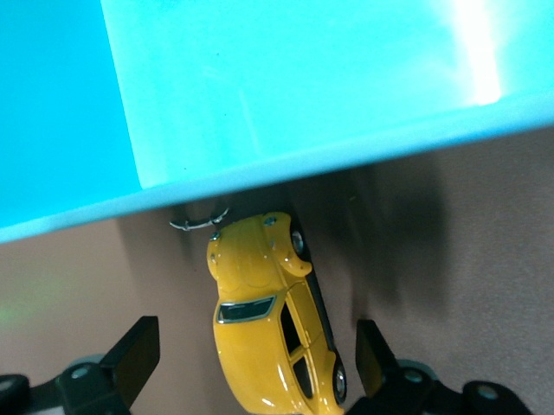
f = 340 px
Prompt: Fingertips to the yellow beetle car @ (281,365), what's the distance?
Response: About 3.0 cm.

